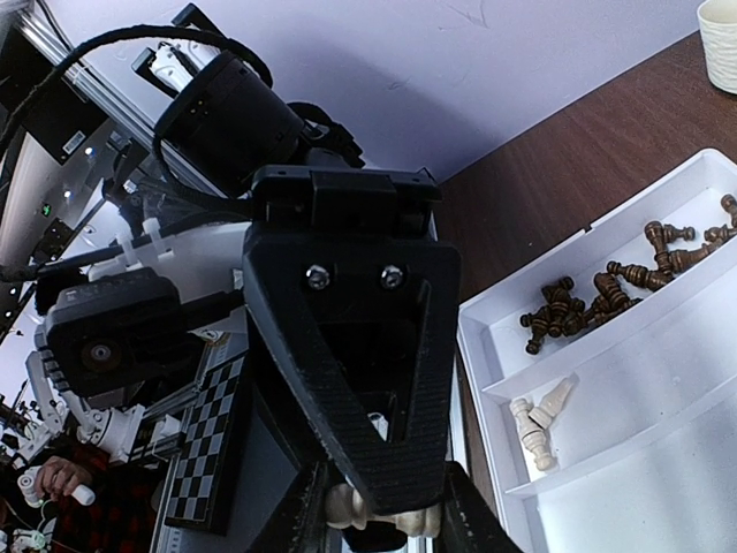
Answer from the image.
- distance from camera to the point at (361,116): 55.0 cm
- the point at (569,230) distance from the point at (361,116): 35.0 cm
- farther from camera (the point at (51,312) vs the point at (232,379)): the point at (232,379)
